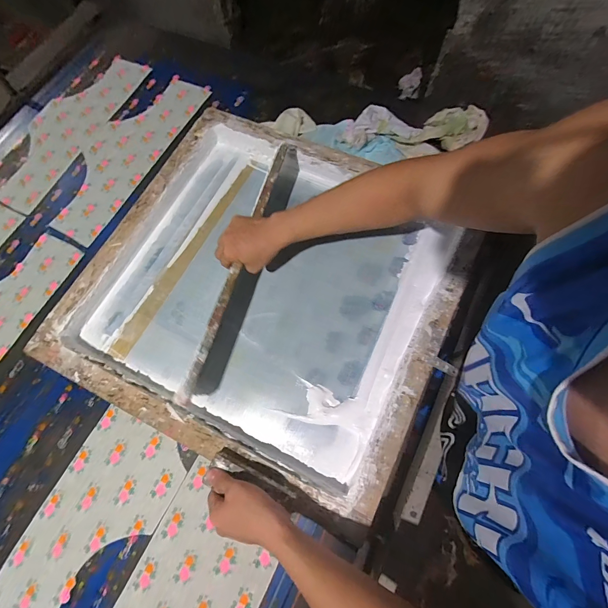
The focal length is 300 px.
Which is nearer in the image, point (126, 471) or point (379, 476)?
point (379, 476)

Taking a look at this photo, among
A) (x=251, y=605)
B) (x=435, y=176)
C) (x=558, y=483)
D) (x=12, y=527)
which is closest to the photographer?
(x=558, y=483)

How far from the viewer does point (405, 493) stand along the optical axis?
1.468 feet

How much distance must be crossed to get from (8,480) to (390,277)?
769mm

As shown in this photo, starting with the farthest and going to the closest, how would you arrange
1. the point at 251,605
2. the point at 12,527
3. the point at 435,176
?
the point at 12,527 > the point at 251,605 > the point at 435,176

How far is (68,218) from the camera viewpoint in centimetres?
67.8

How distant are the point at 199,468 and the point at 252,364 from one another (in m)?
0.191

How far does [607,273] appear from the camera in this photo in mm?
191

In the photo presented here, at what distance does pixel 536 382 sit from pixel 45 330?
2.398 ft

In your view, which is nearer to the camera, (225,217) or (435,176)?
(435,176)

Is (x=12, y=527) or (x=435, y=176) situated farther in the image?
(x=12, y=527)

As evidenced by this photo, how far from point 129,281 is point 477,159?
633mm

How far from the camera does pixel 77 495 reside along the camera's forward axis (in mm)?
506

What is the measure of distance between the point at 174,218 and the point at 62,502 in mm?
551

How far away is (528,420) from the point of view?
27.4 cm

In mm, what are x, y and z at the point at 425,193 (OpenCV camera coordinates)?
(144, -131, 351)

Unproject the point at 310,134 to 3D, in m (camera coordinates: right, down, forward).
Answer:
(0.016, -0.389, 0.686)

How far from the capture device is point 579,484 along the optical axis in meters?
0.200

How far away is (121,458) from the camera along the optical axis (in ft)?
1.700

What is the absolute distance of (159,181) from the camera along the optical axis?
63.0 cm

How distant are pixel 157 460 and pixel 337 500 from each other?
0.309 meters

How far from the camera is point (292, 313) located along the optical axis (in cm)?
56.6

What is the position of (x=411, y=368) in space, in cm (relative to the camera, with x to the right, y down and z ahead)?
(17.6, 10.5, 48.5)
